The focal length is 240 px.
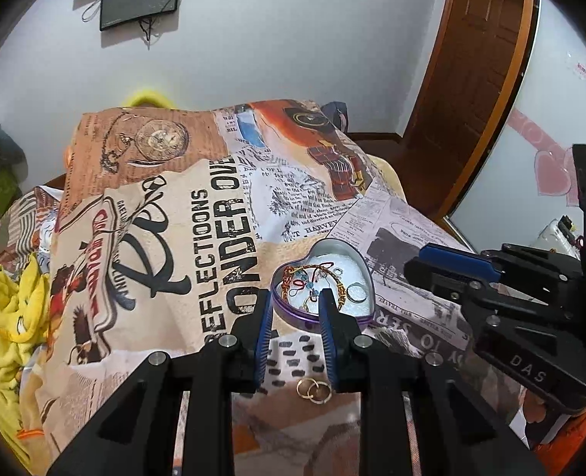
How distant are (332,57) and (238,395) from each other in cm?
168.6

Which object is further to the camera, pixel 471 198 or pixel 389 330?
pixel 471 198

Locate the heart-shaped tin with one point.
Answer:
(297, 316)

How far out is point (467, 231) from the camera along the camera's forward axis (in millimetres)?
1063

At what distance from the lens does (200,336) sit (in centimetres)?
19.3

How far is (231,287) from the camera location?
228 mm

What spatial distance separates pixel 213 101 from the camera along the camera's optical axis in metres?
1.137

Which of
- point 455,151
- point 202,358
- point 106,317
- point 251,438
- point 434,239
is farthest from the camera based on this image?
point 455,151

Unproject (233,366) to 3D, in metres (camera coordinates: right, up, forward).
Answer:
(-0.021, -0.044, 0.071)

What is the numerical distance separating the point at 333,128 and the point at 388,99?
1480 millimetres

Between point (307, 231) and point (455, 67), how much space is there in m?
1.990

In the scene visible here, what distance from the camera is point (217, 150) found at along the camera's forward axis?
474 mm

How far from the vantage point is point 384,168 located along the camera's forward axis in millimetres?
539

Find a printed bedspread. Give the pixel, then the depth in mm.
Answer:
[173,235], 259 mm

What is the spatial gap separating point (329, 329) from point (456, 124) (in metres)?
2.018

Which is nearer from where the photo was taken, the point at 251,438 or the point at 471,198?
the point at 251,438

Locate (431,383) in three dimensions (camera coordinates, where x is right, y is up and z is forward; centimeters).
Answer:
(4.2, -4.4, 5.3)

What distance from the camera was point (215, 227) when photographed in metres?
0.279

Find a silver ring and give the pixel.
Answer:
(356, 293)

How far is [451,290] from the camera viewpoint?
0.103 m
